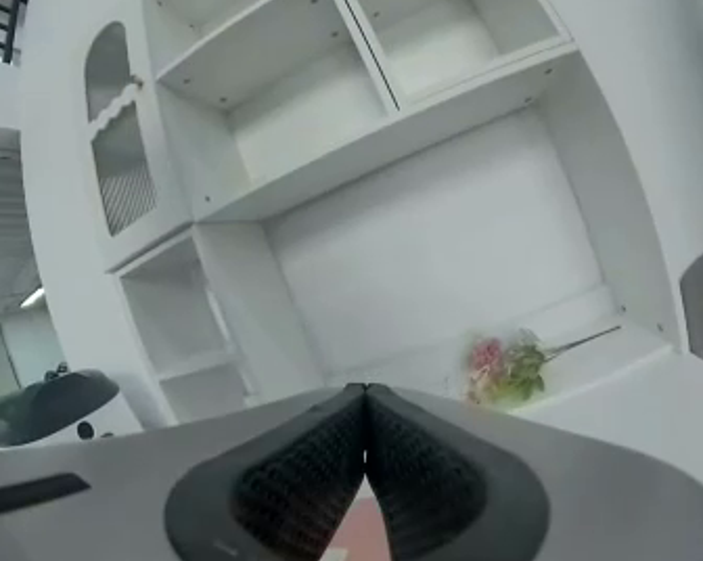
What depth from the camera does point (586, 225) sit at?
0.564m

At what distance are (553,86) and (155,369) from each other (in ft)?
3.258

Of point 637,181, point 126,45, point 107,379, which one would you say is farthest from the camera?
point 107,379

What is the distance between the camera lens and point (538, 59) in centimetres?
33.6

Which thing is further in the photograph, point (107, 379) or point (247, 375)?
point (107, 379)

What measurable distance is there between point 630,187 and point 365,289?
1.825ft

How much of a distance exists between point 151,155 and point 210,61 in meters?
0.228

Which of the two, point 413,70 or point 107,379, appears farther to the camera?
point 107,379

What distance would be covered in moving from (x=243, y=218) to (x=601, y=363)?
74.2 centimetres

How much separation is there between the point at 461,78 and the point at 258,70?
0.484 meters

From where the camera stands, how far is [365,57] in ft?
1.315

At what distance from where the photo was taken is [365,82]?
0.628 m

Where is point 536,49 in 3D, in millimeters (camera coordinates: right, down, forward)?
(265, -321, 332)

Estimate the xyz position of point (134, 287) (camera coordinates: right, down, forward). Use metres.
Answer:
(-0.499, 0.030, 0.660)

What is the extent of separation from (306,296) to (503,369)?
18.49 inches

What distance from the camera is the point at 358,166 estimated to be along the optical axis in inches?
22.98

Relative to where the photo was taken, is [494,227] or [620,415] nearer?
[620,415]

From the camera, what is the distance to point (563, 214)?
0.579 m

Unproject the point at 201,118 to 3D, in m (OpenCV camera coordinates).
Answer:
(-0.351, -0.363, 0.629)

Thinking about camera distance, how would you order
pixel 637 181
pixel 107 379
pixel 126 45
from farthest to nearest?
pixel 107 379, pixel 126 45, pixel 637 181

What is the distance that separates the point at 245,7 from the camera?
655 mm

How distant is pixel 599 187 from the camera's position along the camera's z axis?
0.450m

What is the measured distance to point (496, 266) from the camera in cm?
64.1
